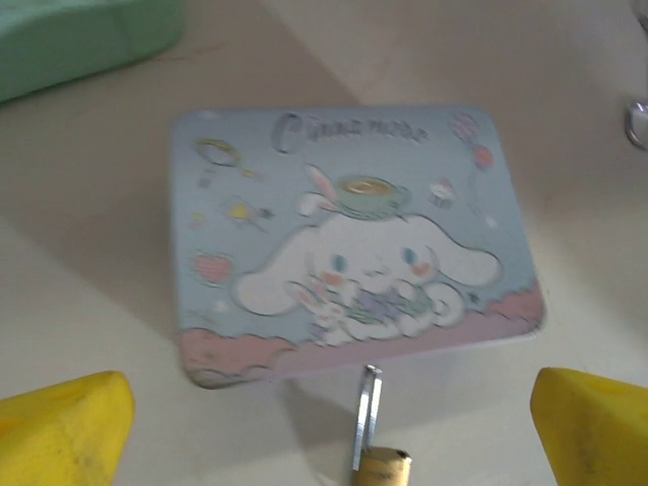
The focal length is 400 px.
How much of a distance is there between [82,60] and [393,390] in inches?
10.99

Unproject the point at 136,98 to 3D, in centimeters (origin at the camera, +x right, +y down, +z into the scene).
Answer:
(-12.7, -9.7, 26.7)

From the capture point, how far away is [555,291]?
0.288m

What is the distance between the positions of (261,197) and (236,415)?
127mm

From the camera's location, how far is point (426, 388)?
250 mm

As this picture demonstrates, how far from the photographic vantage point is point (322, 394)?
237mm

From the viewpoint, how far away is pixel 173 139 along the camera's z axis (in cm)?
18.6

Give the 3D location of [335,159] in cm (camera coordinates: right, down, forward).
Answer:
(0.6, -4.1, 19.9)

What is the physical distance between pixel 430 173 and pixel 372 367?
0.123 metres

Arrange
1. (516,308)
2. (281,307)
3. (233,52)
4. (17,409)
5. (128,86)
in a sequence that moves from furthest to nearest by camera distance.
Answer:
(233,52) → (128,86) → (516,308) → (281,307) → (17,409)

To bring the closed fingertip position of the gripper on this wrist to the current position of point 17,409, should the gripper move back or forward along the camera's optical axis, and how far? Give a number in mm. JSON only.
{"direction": "back", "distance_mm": 20}

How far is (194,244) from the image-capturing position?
17.4cm

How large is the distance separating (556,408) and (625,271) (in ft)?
0.936

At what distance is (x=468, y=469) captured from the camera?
0.791 feet

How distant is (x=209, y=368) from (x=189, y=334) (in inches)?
0.62

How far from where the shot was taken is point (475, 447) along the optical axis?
0.246m

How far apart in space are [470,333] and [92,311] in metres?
0.205

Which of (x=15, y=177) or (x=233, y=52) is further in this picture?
(x=233, y=52)

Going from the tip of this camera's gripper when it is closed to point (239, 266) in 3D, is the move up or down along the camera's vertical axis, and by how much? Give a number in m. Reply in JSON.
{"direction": "up", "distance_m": 0.024}

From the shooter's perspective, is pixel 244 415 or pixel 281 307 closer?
pixel 281 307

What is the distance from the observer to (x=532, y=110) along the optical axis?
332mm

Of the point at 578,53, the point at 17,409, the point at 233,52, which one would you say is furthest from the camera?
the point at 578,53

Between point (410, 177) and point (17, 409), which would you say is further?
point (410, 177)

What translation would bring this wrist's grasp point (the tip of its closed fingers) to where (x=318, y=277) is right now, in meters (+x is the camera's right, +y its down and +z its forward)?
(-0.004, -0.019, 0.087)

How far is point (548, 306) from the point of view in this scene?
0.283 m

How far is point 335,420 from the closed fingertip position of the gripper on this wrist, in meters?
0.158

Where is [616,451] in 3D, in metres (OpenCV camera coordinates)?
(0.050, 0.036, 0.068)
